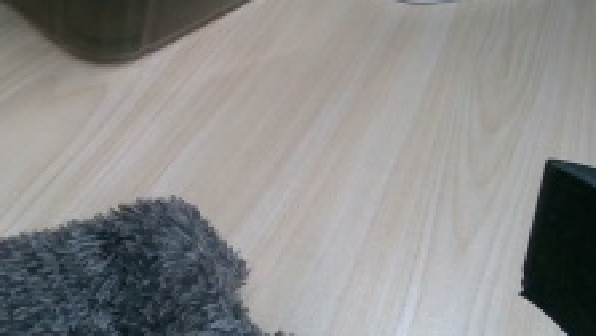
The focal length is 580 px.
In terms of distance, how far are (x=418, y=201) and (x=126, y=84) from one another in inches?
5.46

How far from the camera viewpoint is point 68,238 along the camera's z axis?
0.18 metres

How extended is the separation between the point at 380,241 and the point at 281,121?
0.233ft

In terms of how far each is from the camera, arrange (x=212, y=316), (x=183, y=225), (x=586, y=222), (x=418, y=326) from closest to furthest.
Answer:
(x=586, y=222)
(x=212, y=316)
(x=183, y=225)
(x=418, y=326)

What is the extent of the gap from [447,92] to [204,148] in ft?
0.47

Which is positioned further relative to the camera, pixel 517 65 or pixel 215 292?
pixel 517 65

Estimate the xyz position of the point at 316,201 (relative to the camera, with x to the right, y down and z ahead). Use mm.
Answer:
(7, 14, 243)

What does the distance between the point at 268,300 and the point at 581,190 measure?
0.452 feet

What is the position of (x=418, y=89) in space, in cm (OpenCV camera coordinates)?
(6.1, -4.2, 31.5)

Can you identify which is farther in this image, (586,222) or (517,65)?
(517,65)

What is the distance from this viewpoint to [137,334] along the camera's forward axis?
160mm

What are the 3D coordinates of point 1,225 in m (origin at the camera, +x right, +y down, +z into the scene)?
(-0.104, 0.020, 0.191)

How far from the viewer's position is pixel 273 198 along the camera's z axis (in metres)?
0.24

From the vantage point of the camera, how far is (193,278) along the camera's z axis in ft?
0.52

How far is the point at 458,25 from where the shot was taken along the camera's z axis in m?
0.37

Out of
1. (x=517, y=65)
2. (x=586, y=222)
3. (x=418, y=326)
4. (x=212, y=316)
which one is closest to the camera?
(x=586, y=222)

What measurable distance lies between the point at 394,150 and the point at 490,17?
0.534 feet

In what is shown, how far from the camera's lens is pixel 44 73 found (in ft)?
0.80

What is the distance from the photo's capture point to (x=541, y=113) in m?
0.33

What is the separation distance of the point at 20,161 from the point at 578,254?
192 millimetres

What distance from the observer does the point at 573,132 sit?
1.077 ft

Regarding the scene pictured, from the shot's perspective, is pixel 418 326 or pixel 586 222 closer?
pixel 586 222

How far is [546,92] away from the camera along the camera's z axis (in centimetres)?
34.8
